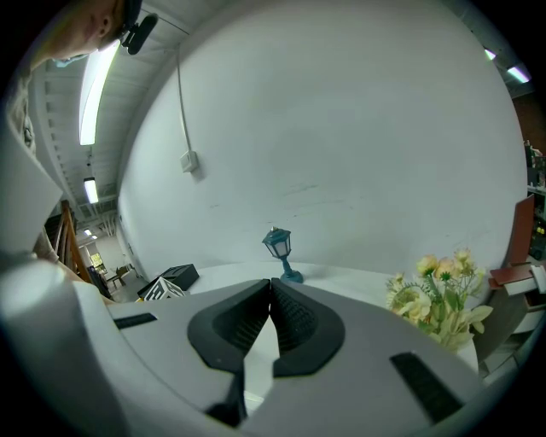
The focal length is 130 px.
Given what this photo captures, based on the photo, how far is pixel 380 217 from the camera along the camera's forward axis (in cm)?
35.6

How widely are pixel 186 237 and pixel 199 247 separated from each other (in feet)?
0.45

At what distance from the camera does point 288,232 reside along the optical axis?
35.4 centimetres

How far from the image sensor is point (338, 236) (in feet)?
1.40

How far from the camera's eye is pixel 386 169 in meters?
0.31

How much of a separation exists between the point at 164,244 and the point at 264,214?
1145 mm

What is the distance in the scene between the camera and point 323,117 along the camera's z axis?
34.2 centimetres

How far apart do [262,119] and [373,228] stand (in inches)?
21.95

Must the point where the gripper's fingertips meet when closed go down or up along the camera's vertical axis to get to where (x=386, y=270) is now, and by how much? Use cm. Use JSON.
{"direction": "down", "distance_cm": 15.9}

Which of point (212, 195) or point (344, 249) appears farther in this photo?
point (212, 195)

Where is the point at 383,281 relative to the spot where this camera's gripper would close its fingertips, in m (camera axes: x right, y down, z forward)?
(0.292, 0.116, 0.145)

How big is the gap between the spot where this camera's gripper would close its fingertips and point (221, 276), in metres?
0.56

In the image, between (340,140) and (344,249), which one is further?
(344,249)

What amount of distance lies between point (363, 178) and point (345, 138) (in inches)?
5.47

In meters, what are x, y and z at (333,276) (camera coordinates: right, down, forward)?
(0.183, 0.184, 0.347)

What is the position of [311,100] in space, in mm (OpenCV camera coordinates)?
(129, -389, 336)

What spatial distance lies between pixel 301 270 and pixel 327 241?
0.14 meters

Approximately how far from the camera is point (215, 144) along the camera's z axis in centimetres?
51.5

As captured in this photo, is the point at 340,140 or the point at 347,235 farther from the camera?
the point at 347,235

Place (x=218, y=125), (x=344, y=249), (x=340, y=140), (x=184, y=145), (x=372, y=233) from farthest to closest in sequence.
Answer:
(x=184, y=145), (x=218, y=125), (x=344, y=249), (x=372, y=233), (x=340, y=140)

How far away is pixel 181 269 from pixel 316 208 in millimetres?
706

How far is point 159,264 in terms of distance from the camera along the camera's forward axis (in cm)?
125.1

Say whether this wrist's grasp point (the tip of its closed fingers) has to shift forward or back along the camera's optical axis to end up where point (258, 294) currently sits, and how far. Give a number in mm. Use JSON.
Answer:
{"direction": "back", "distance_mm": 23}

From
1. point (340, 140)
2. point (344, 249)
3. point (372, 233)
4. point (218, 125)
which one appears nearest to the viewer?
point (340, 140)

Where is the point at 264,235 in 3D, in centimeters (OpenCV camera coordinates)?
(-4.0, 8.1, 54.2)

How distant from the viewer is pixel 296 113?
36.8 centimetres

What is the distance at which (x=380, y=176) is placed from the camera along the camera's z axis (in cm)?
32.8
